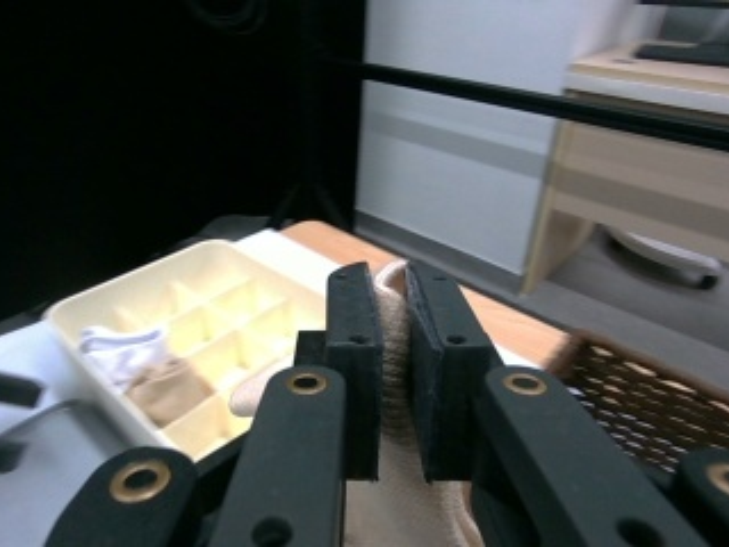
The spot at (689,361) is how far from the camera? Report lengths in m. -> 1.40 m
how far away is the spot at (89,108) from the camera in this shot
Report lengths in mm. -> 1023 mm
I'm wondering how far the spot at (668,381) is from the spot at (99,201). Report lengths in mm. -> 1162 mm
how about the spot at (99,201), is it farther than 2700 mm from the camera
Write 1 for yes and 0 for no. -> 0
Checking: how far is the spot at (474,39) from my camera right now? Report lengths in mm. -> 1400 mm
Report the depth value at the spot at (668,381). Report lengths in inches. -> 13 in
